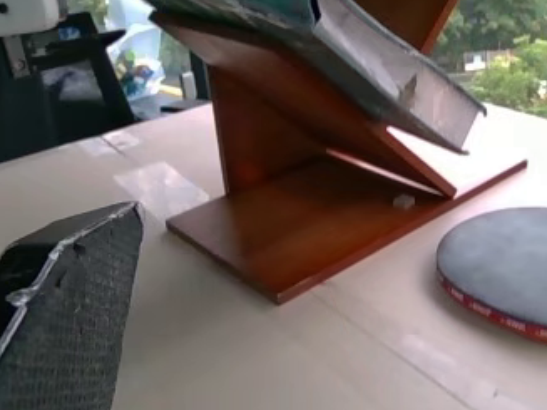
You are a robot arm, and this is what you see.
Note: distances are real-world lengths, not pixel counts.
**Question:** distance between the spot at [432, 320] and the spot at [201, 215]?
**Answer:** about 225 mm

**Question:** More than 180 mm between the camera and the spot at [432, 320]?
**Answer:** yes

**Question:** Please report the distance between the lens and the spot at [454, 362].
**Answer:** about 373 mm

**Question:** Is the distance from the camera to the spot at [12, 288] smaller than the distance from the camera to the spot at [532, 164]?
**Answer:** yes

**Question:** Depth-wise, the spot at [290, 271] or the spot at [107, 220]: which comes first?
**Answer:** the spot at [107, 220]

